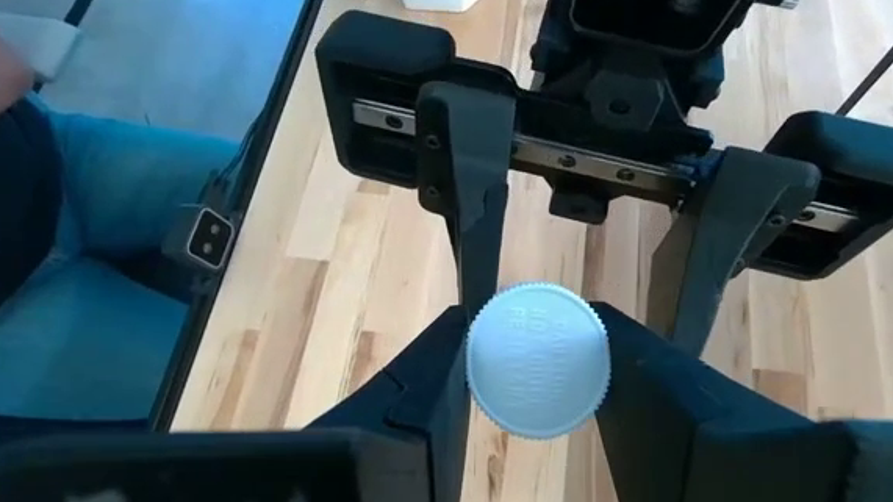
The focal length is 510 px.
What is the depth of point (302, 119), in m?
0.509
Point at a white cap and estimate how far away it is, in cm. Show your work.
Position in the image: (538, 346)
Endpoints: (537, 283), (537, 438)
Apparent size = 438 - 283 = 155 px
Physical size: about 2.7 cm
Distance = focal length * physical size / apparent size = 510 * 2.7 / 155 = 8.9 cm
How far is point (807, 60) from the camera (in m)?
0.479
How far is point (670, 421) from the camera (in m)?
0.065
